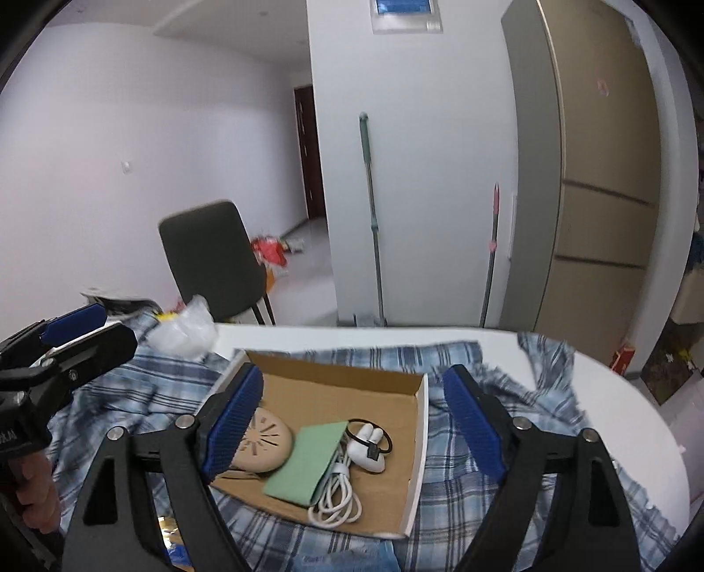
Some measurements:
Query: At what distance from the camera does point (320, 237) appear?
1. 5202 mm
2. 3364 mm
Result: 2
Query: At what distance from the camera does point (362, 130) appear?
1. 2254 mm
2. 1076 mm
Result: 2
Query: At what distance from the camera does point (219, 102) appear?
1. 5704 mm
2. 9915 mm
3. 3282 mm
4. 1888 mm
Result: 4
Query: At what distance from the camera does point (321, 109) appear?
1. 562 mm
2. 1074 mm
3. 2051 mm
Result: 2
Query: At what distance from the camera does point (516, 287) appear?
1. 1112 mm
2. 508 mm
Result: 1
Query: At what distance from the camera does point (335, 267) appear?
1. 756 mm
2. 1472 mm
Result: 2
